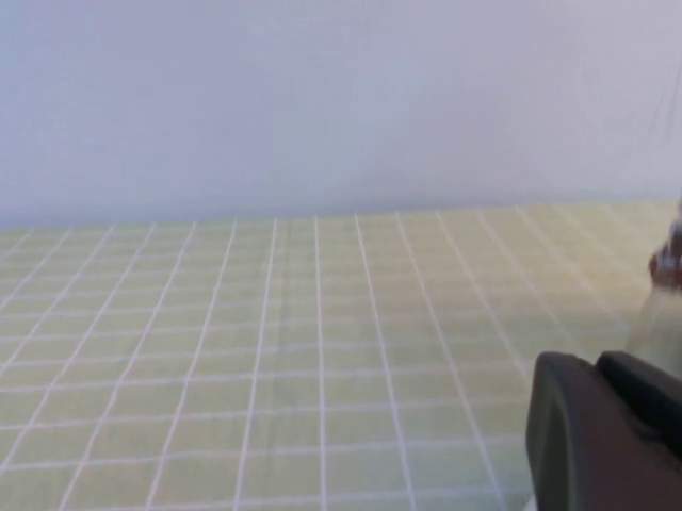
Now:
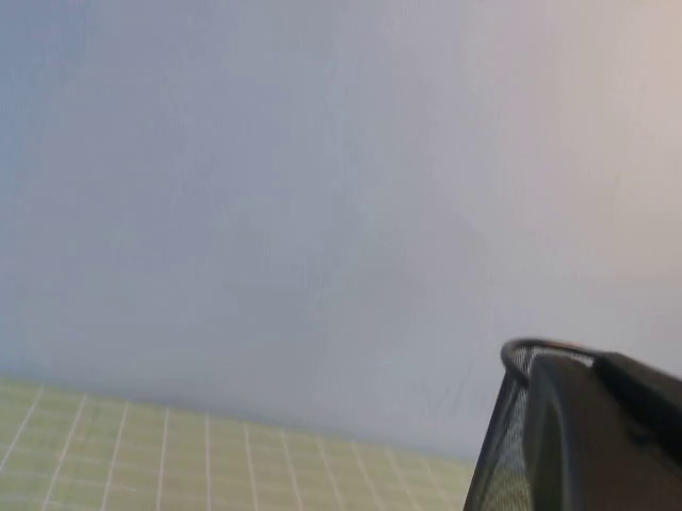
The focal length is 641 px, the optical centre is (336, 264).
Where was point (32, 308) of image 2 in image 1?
[201, 147]
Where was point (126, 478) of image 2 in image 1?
[333, 272]
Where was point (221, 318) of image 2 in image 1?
[381, 108]
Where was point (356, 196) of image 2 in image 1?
out of view
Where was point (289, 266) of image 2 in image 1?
[438, 25]
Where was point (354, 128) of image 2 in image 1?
out of view
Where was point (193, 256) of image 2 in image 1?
[334, 45]
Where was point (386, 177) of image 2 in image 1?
out of view
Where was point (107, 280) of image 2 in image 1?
[259, 98]
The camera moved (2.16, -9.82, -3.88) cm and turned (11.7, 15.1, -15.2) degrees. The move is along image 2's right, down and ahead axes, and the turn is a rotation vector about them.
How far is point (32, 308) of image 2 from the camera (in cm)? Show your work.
Same point in image 1: (201, 147)
Lens distortion: small
Corrected for the turn = (201, 147) rotated by (-11.7, -15.1, 15.2) degrees = (38, 217)
Parallax in y = 217 - 308 = -91 px
Pixels from centre = 217 - 264 = -47 px
Depth = (focal length * move down - pixels from centre * move ahead) / parallax = (641 * (-9.82) - (-47) * (-3.88)) / (-91) = (-6294.62 - 182.36) / (-91) = -6476.98 / (-91) = 71.2 cm
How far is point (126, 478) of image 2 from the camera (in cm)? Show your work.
Same point in image 1: (333, 272)
Lens distortion: small
Corrected for the turn = (333, 272) rotated by (-11.7, -15.1, 15.2) degrees = (139, 383)
Parallax in y = 383 - 478 = -95 px
Pixels from centre = 383 - 264 = 119 px
Depth = (focal length * move down - pixels from centre * move ahead) / parallax = (641 * (-9.82) - 119 * (-3.88)) / (-95) = (-6294.62 - (-461.72)) / (-95) = -5832.9 / (-95) = 61.4 cm
